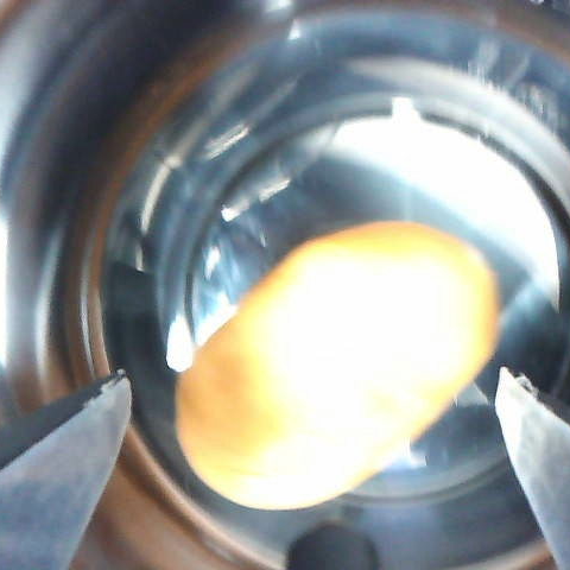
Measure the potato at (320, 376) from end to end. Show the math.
True size ≈ 8.1 cm
Endpoints: (211, 486), (457, 240)
Apparent size = √((457 − 211)² + (486 − 240)²) = 348 px
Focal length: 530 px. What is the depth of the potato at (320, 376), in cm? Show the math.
Distance = focal length × true size / apparent size = 530 × 8.1 / 348 = 12.3 cm
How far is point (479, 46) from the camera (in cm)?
15.6
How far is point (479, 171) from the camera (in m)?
0.18
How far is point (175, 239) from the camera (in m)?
0.18
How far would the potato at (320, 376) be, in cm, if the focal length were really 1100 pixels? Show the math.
Distance = focal length × true size / apparent size = 1100 × 8.1 / 348 = 25.6 cm
